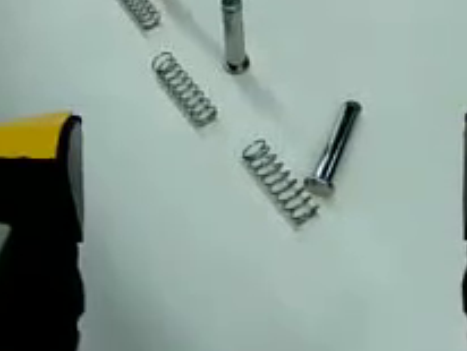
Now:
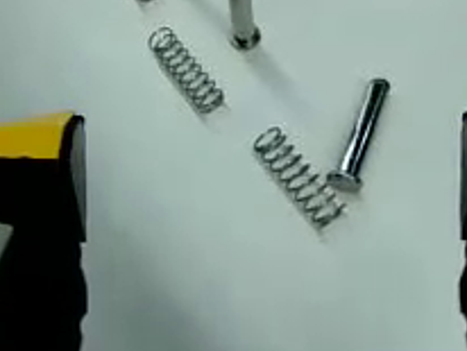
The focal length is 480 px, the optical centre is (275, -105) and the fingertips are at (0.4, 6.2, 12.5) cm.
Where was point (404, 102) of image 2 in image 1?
[371, 122]
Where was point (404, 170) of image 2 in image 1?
[371, 178]
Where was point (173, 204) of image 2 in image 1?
[171, 205]
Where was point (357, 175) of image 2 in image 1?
[329, 181]
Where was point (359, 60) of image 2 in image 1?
[336, 84]
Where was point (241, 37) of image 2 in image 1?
[233, 63]
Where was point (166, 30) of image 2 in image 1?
[167, 55]
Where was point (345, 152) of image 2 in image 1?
[320, 162]
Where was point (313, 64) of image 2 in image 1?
[298, 86]
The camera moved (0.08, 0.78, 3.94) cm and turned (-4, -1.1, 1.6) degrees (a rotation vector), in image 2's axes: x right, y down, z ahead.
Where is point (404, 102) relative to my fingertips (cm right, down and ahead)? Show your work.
In image 1: (371, 122)
Lens distortion: too large to triangulate
Depth by eye ≈ 21.9 cm
Right of the camera ≈ 6.5 cm
Down from the camera ≈ 10.4 cm
Offset = (right, down, depth) − fingertips = (6.5, 10.4, 21.9) − (0.4, 6.2, 12.5) = (6.1, 4.2, 9.4) cm
If I closed now, would that point be between the fingertips? no
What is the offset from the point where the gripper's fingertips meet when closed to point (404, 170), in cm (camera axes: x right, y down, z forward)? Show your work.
In image 1: (371, 178)
Lens distortion: too large to triangulate
Depth by eye ≈ 19.0 cm
Right of the camera ≈ 6.0 cm
Down from the camera ≈ 12.8 cm
Offset = (right, down, depth) − fingertips = (6.0, 12.8, 19.0) − (0.4, 6.2, 12.5) = (5.6, 6.6, 6.5) cm
If I closed now, would that point be between the fingertips? no
